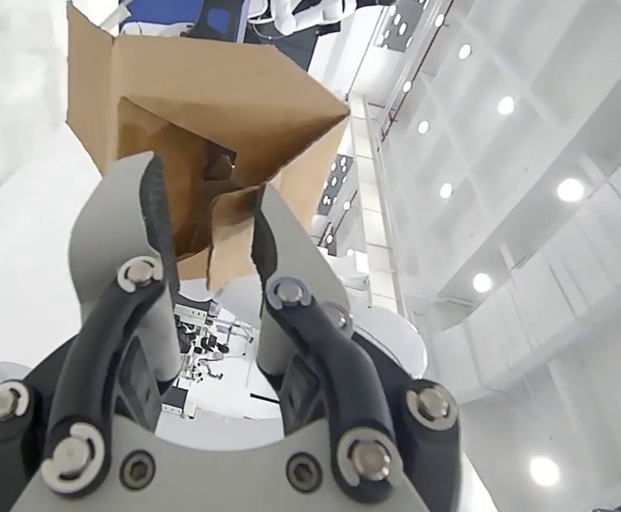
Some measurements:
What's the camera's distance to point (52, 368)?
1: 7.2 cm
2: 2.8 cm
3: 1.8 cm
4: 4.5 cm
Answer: 1
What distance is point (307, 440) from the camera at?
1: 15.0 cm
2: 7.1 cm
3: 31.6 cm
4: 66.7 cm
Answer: 2
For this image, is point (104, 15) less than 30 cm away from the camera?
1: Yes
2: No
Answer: 2
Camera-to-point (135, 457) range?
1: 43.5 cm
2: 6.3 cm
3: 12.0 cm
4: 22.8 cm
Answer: 2
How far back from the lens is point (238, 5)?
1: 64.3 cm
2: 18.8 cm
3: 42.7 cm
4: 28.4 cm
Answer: 4
